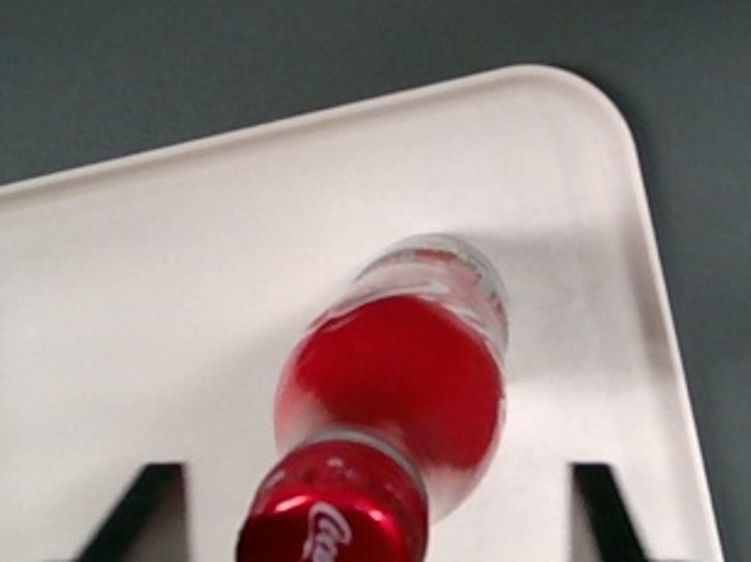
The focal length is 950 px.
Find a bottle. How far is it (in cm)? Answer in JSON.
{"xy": [390, 409], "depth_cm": 17.9}
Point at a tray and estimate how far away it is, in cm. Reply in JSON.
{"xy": [18, 343], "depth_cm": 32.2}
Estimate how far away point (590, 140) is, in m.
0.307
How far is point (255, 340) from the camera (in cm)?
31.7
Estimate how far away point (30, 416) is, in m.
0.323
